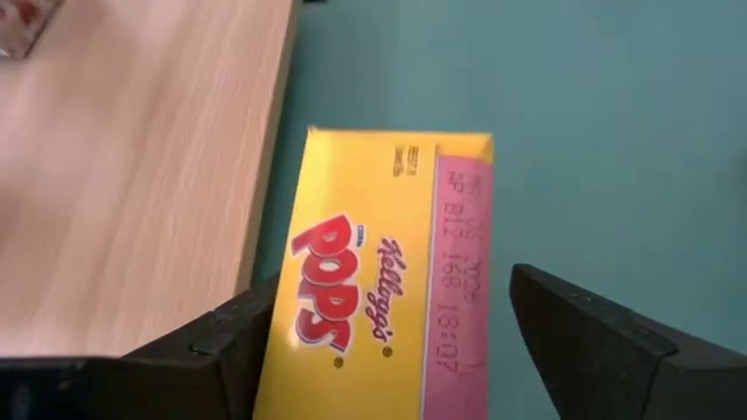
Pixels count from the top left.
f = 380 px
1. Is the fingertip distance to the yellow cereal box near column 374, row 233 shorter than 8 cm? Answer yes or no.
yes
